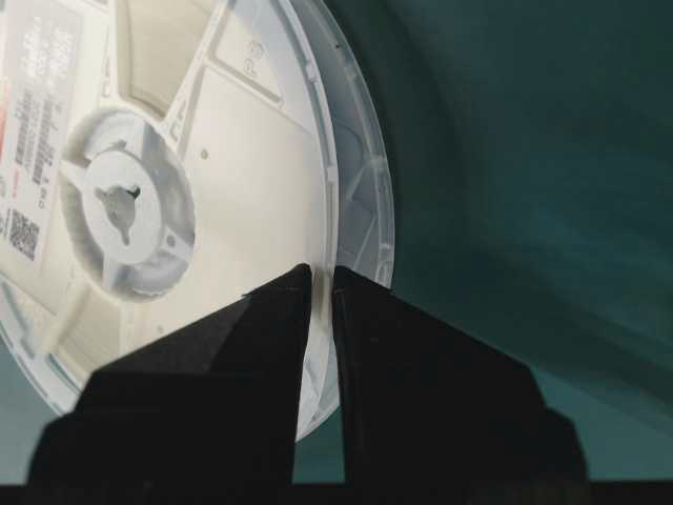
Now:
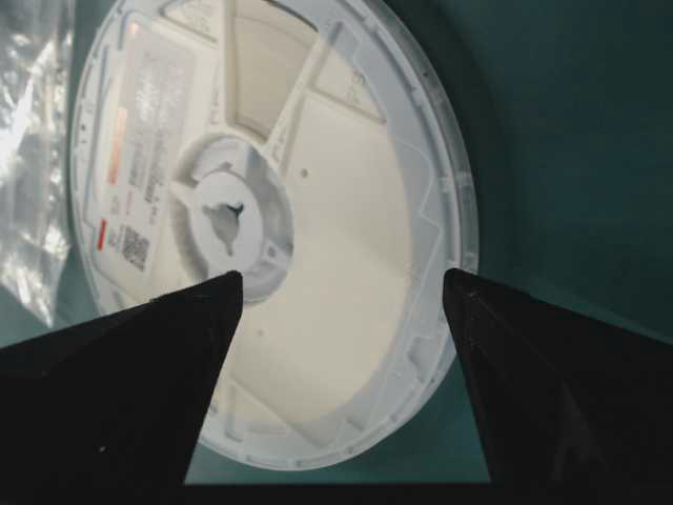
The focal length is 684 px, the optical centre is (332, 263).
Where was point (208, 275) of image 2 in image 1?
[104, 266]
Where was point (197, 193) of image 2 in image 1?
[89, 174]
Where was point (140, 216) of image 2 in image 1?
[28, 198]
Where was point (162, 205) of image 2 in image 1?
[52, 187]
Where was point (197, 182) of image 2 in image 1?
[89, 162]
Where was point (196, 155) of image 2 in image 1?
[87, 131]
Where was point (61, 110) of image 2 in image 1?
out of view
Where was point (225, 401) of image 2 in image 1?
hidden
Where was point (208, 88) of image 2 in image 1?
[99, 57]
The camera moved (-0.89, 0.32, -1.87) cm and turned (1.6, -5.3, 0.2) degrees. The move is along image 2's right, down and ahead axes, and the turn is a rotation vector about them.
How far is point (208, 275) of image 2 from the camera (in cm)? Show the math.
In image 1: (104, 266)
Lens distortion: small
With the camera's turn undone = (104, 266) rotated by (-1.6, 5.3, -0.2) degrees = (172, 285)
Shift in x = 172 - 208 = -36 px
Pixels from centre = 172 - 332 = -160 px
Depth = (focal length * move right - pixels from centre * move ahead) / shift = (684 * (-0.89) - (-160) * (-1.87)) / (-36) = (-608.76 - 299.2) / (-36) = -907.96 / (-36) = 25.2 cm
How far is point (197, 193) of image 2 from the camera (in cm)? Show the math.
In image 1: (89, 174)
Lens distortion: small
With the camera's turn undone = (89, 174) rotated by (-1.6, 5.3, -0.2) degrees = (159, 196)
Shift in x = 159 - 197 = -38 px
Pixels from centre = 159 - 332 = -173 px
Depth = (focal length * move right - pixels from centre * move ahead) / shift = (684 * (-0.89) - (-173) * (-1.87)) / (-38) = (-608.76 - 323.51) / (-38) = -932.27 / (-38) = 24.5 cm
